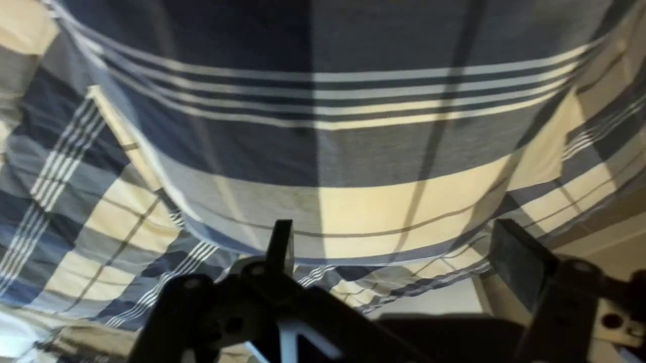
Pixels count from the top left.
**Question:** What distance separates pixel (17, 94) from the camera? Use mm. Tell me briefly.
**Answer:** Around 455 millimeters.

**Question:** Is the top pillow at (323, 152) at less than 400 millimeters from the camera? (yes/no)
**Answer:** yes

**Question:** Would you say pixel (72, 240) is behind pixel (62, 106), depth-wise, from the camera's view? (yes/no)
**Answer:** yes

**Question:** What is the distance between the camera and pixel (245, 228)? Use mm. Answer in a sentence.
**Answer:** I'd estimate 340 millimeters.

